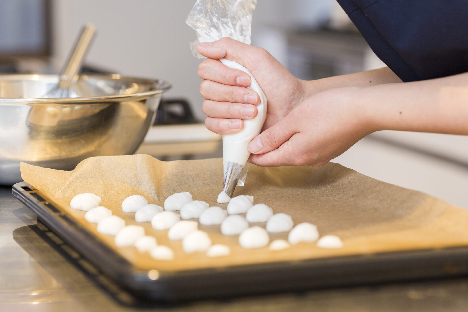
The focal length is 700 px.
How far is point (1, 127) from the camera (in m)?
0.803
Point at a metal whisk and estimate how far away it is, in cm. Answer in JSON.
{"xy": [73, 64], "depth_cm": 103.2}
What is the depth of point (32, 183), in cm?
76.6
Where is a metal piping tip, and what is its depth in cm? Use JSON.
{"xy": [231, 177], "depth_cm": 79.9}
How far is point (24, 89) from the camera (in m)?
1.032
